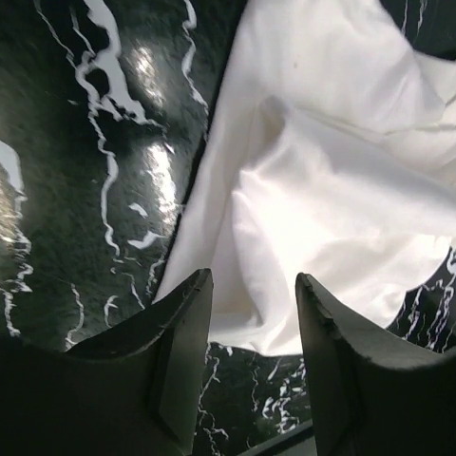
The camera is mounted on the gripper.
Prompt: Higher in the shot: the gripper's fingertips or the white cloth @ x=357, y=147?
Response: the white cloth @ x=357, y=147

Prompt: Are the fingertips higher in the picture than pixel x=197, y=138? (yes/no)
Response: no

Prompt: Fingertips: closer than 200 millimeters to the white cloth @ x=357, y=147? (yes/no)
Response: yes

